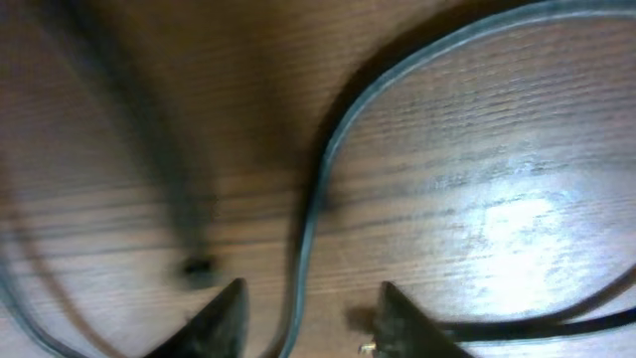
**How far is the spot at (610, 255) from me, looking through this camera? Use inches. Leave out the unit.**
4.5

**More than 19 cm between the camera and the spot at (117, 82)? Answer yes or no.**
No

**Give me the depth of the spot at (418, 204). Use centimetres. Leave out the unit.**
11.4

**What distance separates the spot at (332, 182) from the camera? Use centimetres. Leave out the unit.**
11.4

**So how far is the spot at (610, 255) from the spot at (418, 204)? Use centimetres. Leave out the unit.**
7.2

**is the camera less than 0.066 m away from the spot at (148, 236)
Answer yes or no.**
No

